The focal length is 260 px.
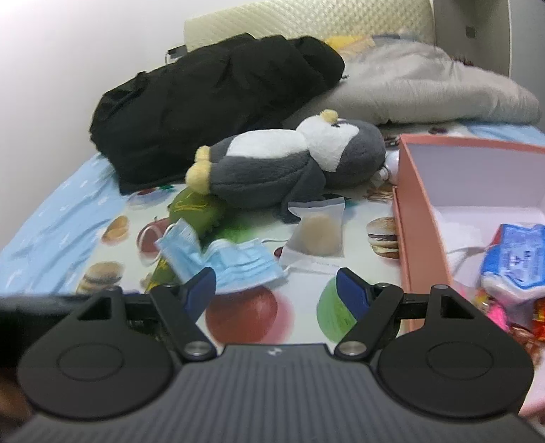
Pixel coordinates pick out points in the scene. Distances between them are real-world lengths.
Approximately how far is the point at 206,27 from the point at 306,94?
1647 millimetres

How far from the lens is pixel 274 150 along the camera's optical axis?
1.244 feet

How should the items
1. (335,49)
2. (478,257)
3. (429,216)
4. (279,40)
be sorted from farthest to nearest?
(335,49)
(279,40)
(478,257)
(429,216)

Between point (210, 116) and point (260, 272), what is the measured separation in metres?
0.362

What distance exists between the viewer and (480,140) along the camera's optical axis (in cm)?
27.8

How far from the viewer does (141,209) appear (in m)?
0.500

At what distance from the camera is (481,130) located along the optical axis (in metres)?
0.530

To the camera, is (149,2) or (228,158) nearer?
(228,158)

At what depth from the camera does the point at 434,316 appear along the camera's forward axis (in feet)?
0.211

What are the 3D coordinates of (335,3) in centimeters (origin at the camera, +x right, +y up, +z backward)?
(42.6, 147.8, -129.8)

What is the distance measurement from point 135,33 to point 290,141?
2.179m

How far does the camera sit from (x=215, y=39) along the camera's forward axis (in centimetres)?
157.3

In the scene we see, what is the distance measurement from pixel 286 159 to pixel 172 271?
22.1 cm

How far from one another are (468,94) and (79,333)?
827mm

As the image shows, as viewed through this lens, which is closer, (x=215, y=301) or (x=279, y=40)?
(x=215, y=301)

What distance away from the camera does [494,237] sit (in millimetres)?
264

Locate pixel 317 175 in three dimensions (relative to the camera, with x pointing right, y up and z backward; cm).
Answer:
(6.8, 6.9, -39.1)

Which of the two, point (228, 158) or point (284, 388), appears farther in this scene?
point (228, 158)

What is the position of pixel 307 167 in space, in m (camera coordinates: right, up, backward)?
(0.052, 0.080, -0.388)

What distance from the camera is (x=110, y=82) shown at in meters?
1.425

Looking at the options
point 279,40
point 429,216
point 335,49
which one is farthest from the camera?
point 335,49

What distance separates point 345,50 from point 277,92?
0.985 metres

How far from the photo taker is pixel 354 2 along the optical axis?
1.264 meters
